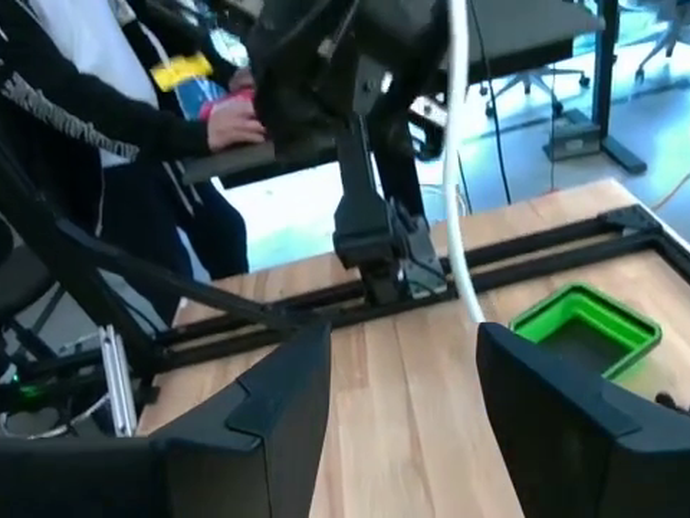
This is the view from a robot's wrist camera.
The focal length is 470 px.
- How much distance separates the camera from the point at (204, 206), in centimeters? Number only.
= 135.1
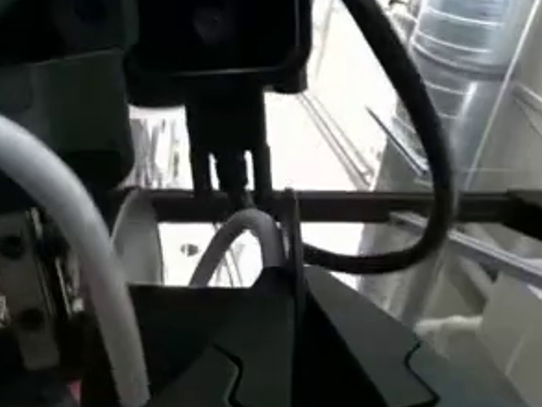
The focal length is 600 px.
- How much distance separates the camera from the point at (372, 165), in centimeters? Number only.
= 370.3
